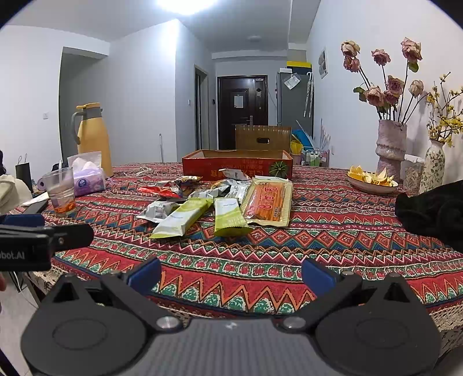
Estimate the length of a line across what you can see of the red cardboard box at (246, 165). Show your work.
Actual span ~ 32.6 cm
Edges: (182, 165), (292, 165)
Apparent span = 292 - 182 = 110 px
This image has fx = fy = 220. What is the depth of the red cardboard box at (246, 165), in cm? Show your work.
Depth = focal length * actual span / apparent span = 220 * 32.6 / 110 = 65.2 cm
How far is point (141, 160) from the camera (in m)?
3.16
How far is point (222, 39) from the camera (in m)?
3.28
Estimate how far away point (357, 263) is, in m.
0.24
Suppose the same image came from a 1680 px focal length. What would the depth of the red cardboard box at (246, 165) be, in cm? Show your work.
Depth = focal length * actual span / apparent span = 1680 * 32.6 / 110 = 497.9 cm
